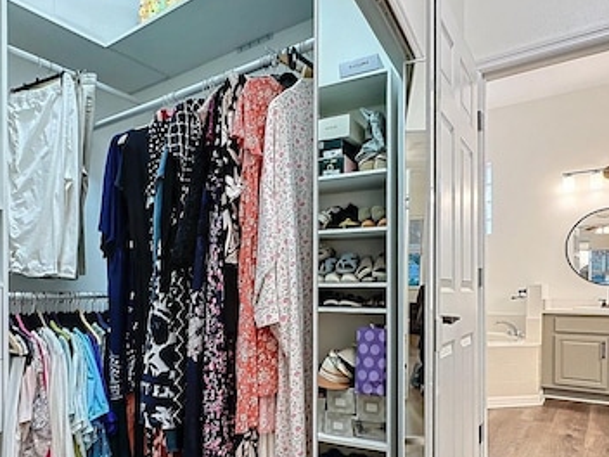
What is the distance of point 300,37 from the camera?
5.87ft

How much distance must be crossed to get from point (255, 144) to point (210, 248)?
1.03 ft

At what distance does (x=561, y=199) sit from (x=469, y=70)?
3.28 meters

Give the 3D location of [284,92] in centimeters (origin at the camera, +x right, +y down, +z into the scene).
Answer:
(-6, -36, 131)

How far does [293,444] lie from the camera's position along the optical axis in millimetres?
1113

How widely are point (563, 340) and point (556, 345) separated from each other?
7 centimetres

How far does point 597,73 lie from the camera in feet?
13.4

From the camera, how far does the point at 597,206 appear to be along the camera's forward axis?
430 cm

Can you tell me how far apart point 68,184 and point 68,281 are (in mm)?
496

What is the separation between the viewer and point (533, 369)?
12.1 ft

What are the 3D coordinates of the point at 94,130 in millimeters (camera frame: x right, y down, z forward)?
(-945, -420, 2065)

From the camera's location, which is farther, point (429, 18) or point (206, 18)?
point (206, 18)

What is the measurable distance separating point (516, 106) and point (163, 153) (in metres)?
4.11

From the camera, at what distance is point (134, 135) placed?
5.23ft

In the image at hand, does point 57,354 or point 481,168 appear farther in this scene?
point 481,168

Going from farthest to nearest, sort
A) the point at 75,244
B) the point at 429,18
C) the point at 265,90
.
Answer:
the point at 75,244
the point at 265,90
the point at 429,18

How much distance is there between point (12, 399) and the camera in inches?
54.4

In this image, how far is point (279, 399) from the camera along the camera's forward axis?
116cm

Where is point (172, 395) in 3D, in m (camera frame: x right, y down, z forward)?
(-0.38, 0.49, 1.23)

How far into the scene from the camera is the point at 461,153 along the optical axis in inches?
54.7

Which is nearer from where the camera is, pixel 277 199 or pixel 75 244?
pixel 277 199

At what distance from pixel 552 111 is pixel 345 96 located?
13.2ft

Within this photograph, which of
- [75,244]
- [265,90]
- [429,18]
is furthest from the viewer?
[75,244]
